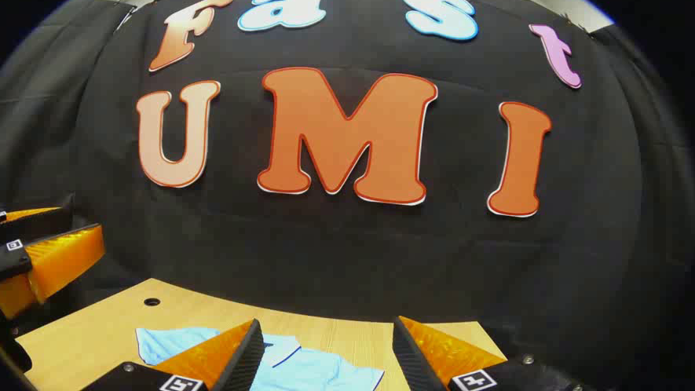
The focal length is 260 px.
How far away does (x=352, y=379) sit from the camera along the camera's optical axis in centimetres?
35.1

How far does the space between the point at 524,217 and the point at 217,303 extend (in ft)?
2.813

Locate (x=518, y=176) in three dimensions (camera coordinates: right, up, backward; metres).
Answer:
(0.397, 0.059, -0.484)

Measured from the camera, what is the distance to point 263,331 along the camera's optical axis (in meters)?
0.494

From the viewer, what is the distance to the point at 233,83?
48.6 cm

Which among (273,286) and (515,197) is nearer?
(515,197)

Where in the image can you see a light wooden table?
[93,342]

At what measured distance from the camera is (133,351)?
0.893ft

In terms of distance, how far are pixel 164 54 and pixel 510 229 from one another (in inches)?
42.44

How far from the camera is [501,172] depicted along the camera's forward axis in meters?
0.490

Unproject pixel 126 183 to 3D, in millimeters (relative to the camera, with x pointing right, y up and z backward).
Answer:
(-661, 61, -542)

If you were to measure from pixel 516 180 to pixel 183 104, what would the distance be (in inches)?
32.51

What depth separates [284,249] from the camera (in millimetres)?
561

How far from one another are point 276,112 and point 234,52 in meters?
0.230

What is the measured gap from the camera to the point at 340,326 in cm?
56.5

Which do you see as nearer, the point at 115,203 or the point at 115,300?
the point at 115,300

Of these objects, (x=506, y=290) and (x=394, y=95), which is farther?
(x=506, y=290)

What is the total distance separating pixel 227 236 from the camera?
1.847 feet
